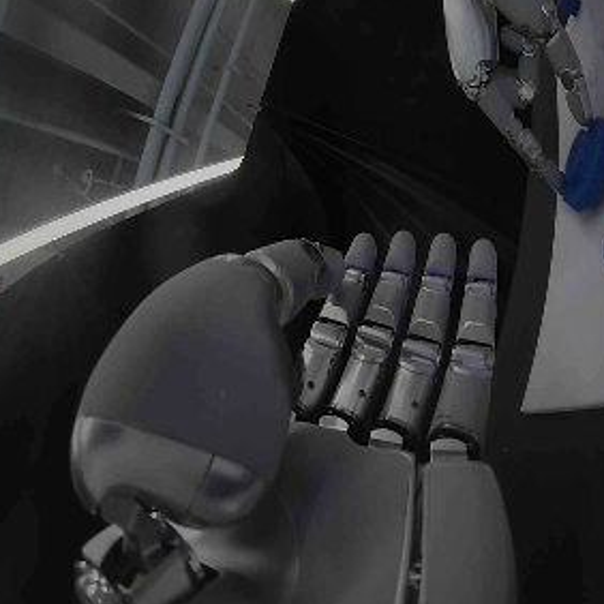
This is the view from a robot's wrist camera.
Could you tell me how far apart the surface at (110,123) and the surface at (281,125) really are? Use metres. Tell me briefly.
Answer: About 1.62 m apart.
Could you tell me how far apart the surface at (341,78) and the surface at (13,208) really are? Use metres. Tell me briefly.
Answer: About 2.42 m apart.
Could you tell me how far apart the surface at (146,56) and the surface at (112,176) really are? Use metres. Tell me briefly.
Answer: About 0.89 m apart.
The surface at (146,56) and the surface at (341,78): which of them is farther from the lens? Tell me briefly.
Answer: Farther: the surface at (146,56)
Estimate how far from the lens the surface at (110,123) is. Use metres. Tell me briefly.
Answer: Roughly 1.80 m from the viewpoint.
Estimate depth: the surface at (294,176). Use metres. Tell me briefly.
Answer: Close to 1.09 m.
